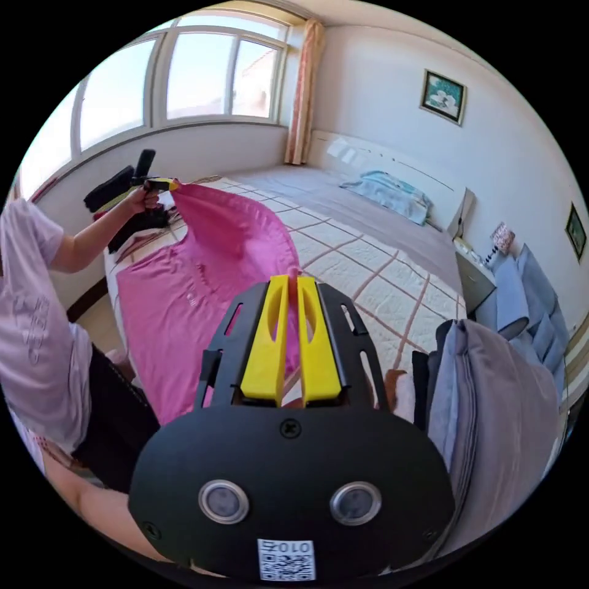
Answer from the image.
| camera range to point (306,434) | 0.04 m |
| the shirt near (172,307) camera range | 0.35 m |
| larger camera distance point (300,236) or point (426,345) | point (300,236) |
| sensor-to-point (220,162) distance | 1.11 m |
| lens-to-point (322,173) distance | 1.47 m |
| nearer of point (308,374) and point (164,348) | point (308,374) |
